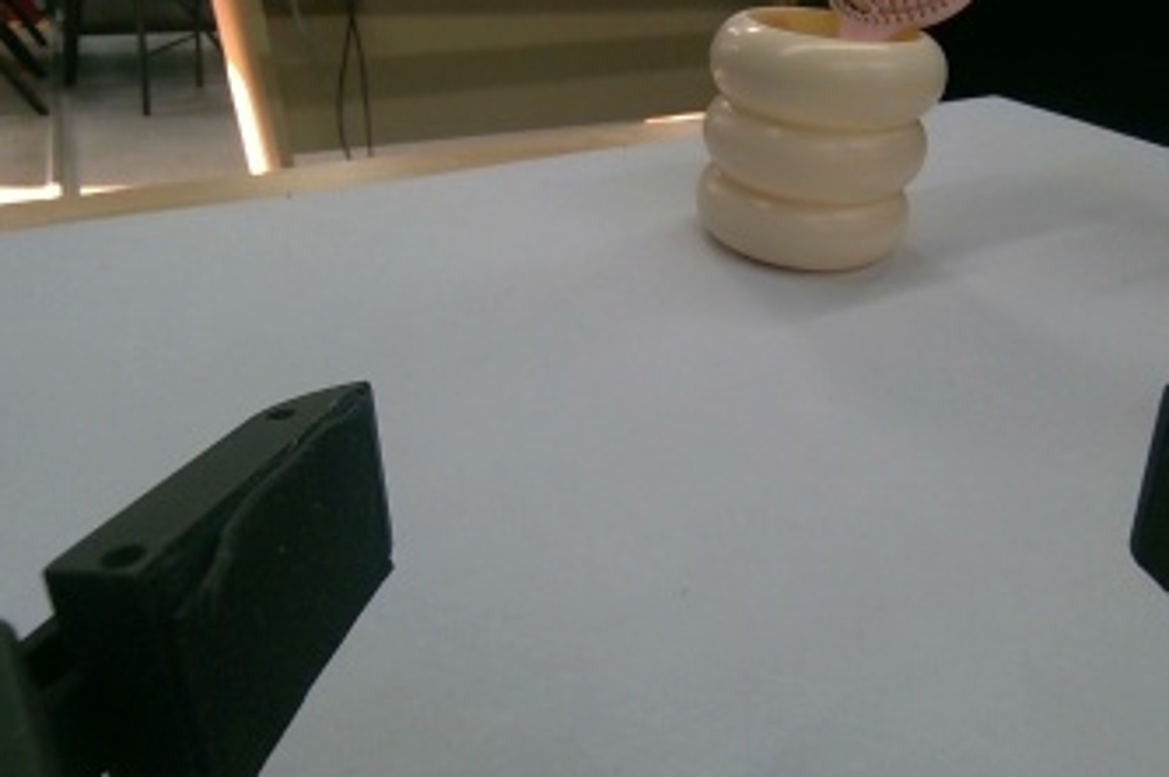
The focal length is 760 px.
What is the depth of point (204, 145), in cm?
233.0
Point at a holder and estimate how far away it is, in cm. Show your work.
Pixel: (824, 138)
Edges: (707, 117), (922, 164)
Size in pixels = sqrt((922 - 707)^2 + (164 - 117)^2) = 220 px
Real size ≈ 9.8 cm
Distance from the camera = focal length * real size / size in pixels = 760 * 9.8 / 220 = 33.9 cm
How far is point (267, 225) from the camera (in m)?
0.351
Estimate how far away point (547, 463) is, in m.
0.231
